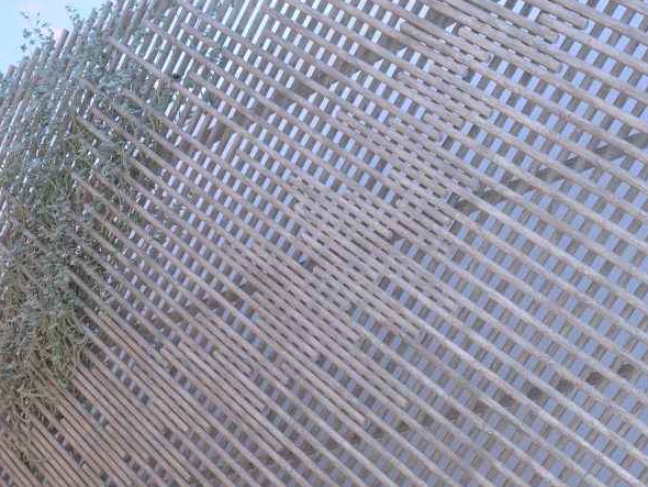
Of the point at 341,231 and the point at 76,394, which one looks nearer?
the point at 341,231

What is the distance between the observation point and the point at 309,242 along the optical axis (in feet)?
13.0

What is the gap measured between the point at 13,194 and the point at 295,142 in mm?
2000

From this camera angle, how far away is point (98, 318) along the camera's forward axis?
4645 millimetres

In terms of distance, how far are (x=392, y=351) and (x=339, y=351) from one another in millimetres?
247

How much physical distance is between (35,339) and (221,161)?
1241 mm

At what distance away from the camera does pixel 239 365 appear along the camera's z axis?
3994 mm

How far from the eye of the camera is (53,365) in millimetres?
4772

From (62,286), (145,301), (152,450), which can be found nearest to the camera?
(152,450)

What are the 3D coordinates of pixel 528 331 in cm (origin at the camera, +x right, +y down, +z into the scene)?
(100, 40, 452)

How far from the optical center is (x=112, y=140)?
16.3 feet

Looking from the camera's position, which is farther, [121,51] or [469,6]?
[121,51]

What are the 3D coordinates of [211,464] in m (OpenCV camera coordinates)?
(-0.50, 0.92, 3.93)

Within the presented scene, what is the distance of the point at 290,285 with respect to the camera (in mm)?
3955

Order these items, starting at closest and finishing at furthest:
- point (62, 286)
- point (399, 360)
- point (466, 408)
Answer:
1. point (466, 408)
2. point (399, 360)
3. point (62, 286)

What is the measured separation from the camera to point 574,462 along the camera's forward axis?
295 centimetres

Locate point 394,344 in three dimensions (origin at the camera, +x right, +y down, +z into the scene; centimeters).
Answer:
(38, 53, 509)

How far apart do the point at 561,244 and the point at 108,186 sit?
2.20 meters

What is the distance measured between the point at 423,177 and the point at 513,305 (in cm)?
67

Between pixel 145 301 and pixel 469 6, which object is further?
pixel 145 301

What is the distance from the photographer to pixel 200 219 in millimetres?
4504

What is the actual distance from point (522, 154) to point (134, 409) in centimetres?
208

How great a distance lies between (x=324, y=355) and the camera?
3.74 meters
